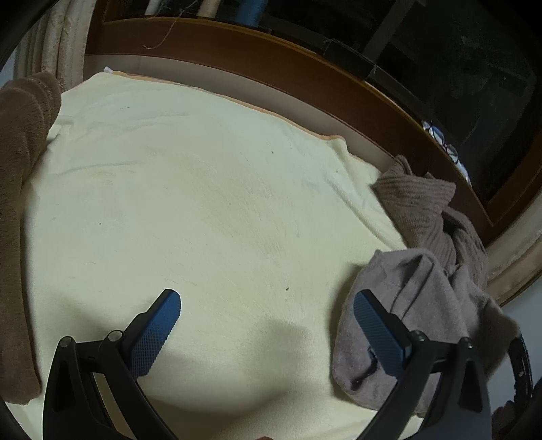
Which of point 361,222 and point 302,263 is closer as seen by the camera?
point 302,263

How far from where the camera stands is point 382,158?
402 millimetres

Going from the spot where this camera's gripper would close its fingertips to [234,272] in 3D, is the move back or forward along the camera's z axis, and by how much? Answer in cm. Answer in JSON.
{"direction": "forward", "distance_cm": 5.3}

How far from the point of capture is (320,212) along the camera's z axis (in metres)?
0.253

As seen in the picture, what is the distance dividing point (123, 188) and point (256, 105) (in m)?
0.330

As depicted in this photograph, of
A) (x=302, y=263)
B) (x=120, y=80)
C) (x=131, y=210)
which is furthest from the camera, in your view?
(x=120, y=80)

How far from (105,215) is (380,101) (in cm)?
48.3

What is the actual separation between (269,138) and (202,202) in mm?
164

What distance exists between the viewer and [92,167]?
151 millimetres

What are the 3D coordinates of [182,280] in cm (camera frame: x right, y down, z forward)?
(-6.9, 4.2, 15.8)

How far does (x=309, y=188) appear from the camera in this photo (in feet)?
0.860

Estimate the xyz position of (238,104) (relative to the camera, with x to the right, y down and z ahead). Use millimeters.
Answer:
(-54, -239, 347)

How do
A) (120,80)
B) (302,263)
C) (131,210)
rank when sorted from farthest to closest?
(120,80) → (302,263) → (131,210)

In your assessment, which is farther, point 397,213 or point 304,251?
point 397,213

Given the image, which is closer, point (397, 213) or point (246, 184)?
point (246, 184)

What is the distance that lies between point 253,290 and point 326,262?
0.299 ft

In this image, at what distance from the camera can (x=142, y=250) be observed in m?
0.156

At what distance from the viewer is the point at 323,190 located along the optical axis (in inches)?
10.80

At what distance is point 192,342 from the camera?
5.30 inches

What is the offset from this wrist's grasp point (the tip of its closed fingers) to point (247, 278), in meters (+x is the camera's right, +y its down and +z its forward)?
(-0.018, 0.010, 0.054)

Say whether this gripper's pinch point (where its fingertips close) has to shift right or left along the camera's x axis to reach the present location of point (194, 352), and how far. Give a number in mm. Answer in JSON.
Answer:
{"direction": "left", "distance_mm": 54}

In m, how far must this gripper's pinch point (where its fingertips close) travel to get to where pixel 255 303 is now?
0.054

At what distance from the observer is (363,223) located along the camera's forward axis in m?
0.285

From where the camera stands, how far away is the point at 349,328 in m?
0.163

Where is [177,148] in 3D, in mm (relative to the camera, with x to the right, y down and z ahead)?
(-101, -91, 208)

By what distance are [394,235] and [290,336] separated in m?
0.247

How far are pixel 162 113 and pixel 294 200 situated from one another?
0.226 metres
